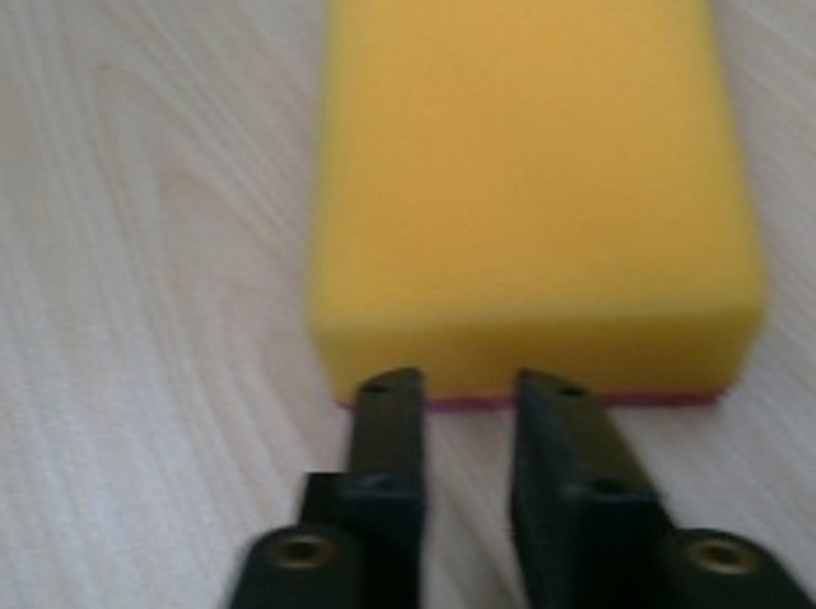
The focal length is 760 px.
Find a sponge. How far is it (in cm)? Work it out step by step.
Location: (534, 166)
Edges: (320, 182), (744, 182)
Size in pixels = 744 - 320 = 424 px
Real size ≈ 6.8 cm
Distance = focal length × real size / size in pixels = 760 × 6.8 / 424 = 12.2 cm
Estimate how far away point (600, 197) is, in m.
0.12
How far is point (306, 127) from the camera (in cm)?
17.4
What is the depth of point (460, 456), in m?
0.14
